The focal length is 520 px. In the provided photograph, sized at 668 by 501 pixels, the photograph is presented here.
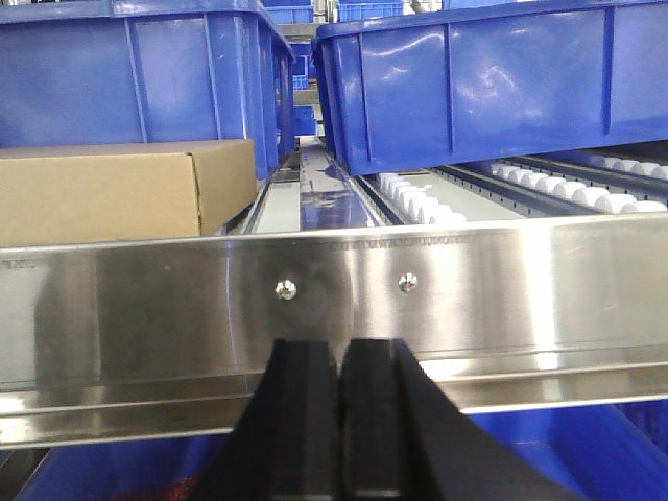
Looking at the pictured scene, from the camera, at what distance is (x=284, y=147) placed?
30.19 inches

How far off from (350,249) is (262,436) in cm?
16.1

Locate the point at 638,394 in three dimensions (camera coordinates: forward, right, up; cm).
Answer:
(26.7, 15.7, -8.2)

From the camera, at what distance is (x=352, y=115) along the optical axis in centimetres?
61.1

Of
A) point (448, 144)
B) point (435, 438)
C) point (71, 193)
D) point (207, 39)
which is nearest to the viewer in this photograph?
point (435, 438)

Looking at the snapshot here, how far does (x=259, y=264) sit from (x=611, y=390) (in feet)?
0.631

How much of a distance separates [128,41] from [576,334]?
403 millimetres

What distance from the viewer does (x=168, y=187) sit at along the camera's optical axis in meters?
0.286

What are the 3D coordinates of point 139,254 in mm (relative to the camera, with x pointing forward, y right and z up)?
(227, -84, -9)

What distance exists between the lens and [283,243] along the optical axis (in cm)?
23.2

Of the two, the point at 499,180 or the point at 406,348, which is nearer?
the point at 406,348

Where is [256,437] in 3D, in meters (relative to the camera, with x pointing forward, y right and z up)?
(0.078, -0.011, -0.031)

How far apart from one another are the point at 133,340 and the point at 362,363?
16.9 cm

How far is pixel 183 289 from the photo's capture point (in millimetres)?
233

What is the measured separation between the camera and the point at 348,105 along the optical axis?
1.993 ft

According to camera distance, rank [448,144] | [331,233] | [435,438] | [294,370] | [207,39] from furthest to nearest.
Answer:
1. [448,144]
2. [207,39]
3. [331,233]
4. [294,370]
5. [435,438]

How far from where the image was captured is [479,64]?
1.966 ft

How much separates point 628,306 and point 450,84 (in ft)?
1.330

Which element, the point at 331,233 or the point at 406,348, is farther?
the point at 331,233

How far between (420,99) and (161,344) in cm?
46.2

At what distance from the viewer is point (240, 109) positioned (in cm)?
45.6

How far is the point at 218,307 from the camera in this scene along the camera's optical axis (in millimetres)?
237

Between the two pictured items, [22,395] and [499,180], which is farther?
[499,180]
